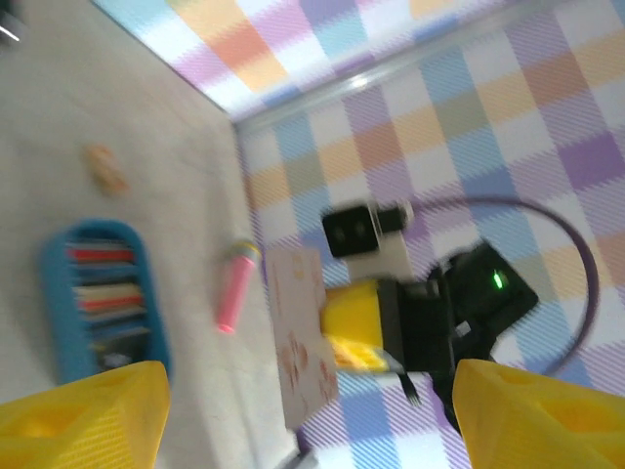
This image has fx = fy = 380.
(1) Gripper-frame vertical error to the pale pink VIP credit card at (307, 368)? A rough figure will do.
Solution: down by 7cm
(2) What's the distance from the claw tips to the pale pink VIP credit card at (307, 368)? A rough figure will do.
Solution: 11cm
